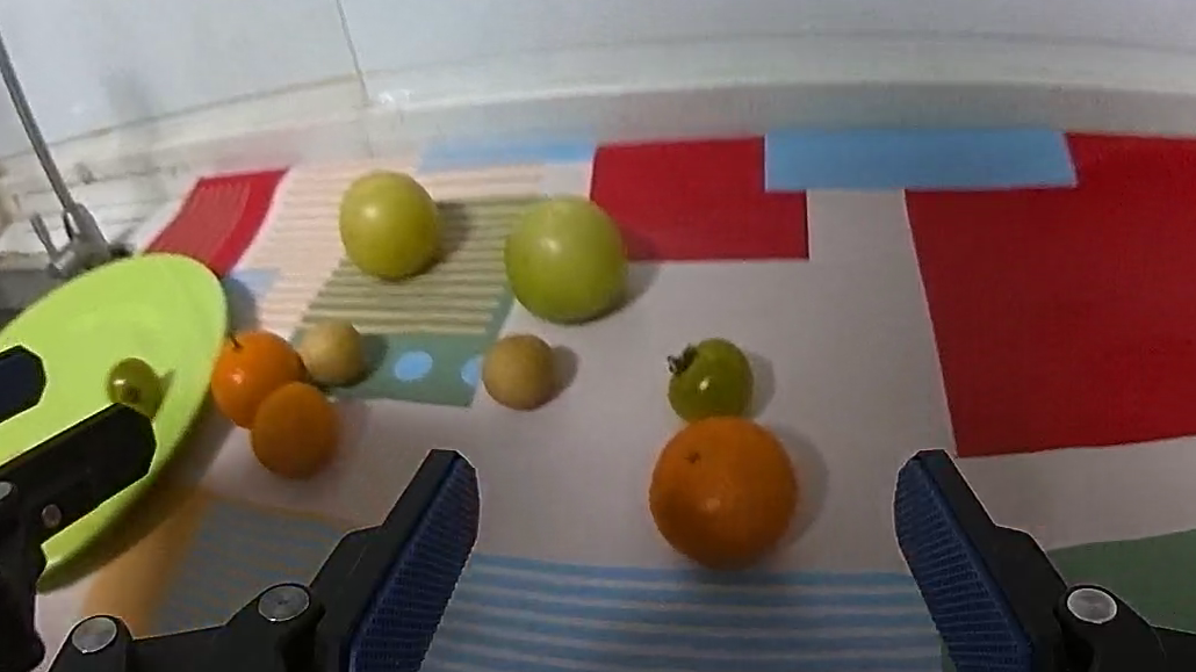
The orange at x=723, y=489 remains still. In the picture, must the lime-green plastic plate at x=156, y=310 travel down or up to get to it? Down
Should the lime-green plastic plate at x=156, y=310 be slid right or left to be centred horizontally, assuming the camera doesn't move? Right
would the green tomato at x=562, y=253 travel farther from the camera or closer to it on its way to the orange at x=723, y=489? Closer
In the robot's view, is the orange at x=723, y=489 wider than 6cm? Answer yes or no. No
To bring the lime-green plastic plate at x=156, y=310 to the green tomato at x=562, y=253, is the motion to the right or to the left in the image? Right
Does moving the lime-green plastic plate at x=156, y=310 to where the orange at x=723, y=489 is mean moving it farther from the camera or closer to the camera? Closer
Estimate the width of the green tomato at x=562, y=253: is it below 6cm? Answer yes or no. Yes
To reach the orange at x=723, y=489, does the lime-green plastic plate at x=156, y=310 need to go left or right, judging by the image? Right
